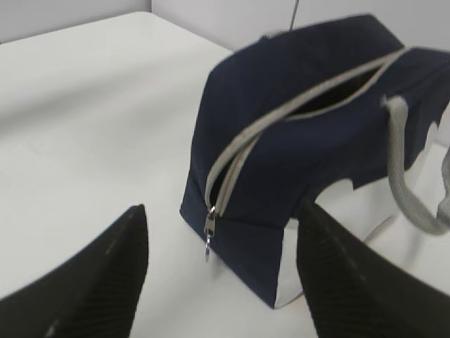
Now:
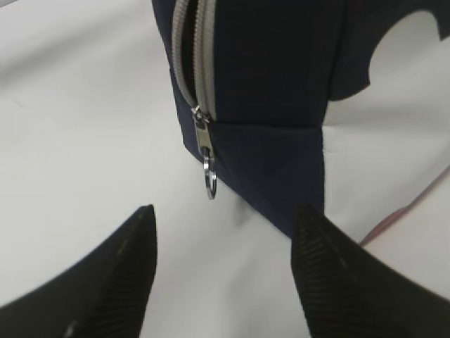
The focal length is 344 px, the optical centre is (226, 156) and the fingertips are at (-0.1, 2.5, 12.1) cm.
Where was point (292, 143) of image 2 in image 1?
[264, 235]
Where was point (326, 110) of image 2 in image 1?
[288, 221]
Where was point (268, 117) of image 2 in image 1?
[253, 220]
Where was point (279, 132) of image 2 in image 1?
[258, 228]
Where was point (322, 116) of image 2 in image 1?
[285, 224]
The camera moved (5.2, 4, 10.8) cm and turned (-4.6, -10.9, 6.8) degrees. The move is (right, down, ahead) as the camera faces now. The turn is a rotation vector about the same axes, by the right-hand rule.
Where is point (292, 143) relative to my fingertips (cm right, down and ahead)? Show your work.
In image 1: (264, 235)
Lens distortion: small
With the camera's turn undone = (264, 235) rotated by (4.6, 10.9, -6.8) degrees = (339, 200)
Disparity in y = 200 - 143 = 57 px
Pixels from centre = 200 - 156 = 44 px
Depth = (focal length * move down - pixels from centre * move ahead) / disparity = (344 * 4 - 44 * 10.8) / 57 = (1376 - 475.2) / 57 = 900.8 / 57 = 15.8 cm
Right of the camera = (x - centre x) * depth / focal length = (292 - 226) * 15.8 / 344 = 3.0 cm
Down from the camera = (y - centre y) * depth / focal length = (143 - 156) * 15.8 / 344 = -0.6 cm
From the fingertips = (right, down, depth) - fingertips = (3.0, -0.6, 15.8) - (-0.1, 2.5, 12.1) = (3.1, -3.1, 3.7) cm
If I closed now, would that point be between the fingertips? no
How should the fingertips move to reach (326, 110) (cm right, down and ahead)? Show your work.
In image 1: (288, 221)
Lens distortion: small
With the camera's turn undone = (288, 221) rotated by (4.6, 10.9, -6.8) degrees = (364, 183)
Disparity in y = 183 - 110 = 73 px
Pixels from centre = 183 - 156 = 27 px
Depth = (focal length * move down - pixels from centre * move ahead) / disparity = (344 * 4 - 27 * 10.8) / 73 = (1376 - 291.6) / 73 = 1084.4 / 73 = 14.9 cm
Right of the camera = (x - centre x) * depth / focal length = (326 - 226) * 14.9 / 344 = 4.3 cm
Down from the camera = (y - centre y) * depth / focal length = (110 - 156) * 14.9 / 344 = -2.0 cm
From the fingertips = (right, down, depth) - fingertips = (4.3, -2.0, 14.9) - (-0.1, 2.5, 12.1) = (4.4, -4.5, 2.8) cm
If I closed now, would that point be between the fingertips? no
